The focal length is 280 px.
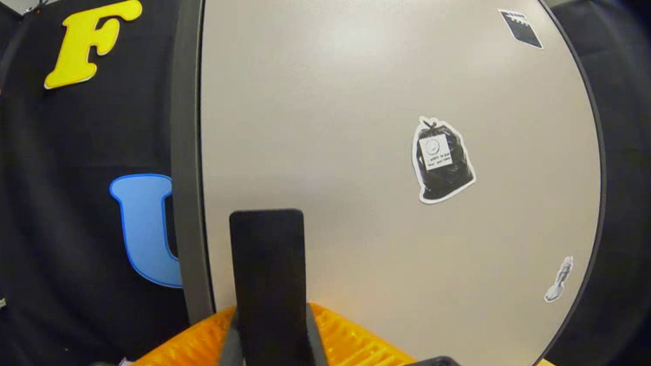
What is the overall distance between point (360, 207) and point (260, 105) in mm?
88

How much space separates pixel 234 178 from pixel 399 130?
0.10m

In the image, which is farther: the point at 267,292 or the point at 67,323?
the point at 67,323

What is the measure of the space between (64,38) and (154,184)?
0.65m

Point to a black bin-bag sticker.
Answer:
(443, 160)

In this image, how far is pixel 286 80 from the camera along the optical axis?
6.28 inches

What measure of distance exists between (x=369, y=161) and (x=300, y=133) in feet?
0.14

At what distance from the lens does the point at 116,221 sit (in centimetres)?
52.9

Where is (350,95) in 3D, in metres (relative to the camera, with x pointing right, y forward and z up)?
(0.016, 0.160, 0.058)

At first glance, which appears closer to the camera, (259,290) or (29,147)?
(259,290)

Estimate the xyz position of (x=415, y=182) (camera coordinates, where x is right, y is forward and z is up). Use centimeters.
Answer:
(5.5, 16.6, 0.0)

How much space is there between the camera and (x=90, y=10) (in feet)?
1.58

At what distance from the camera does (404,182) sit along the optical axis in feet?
0.54

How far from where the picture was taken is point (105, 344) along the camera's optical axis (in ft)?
1.54

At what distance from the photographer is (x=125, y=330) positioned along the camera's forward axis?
1.632ft

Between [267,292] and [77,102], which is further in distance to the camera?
[77,102]

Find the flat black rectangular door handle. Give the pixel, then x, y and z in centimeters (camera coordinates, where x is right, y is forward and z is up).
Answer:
(270,295), at (-2.2, 11.0, -5.5)

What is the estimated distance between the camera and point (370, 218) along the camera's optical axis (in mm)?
161

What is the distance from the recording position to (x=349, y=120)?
0.16 meters
